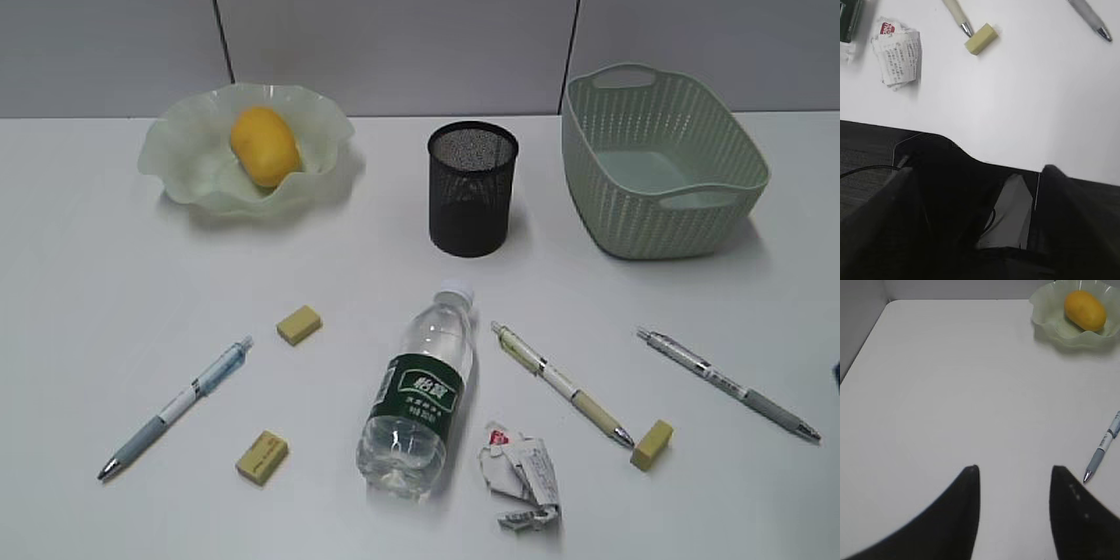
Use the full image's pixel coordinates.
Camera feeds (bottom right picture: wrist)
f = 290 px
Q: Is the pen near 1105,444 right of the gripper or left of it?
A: right
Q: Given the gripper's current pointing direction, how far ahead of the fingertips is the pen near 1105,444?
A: around 262 mm
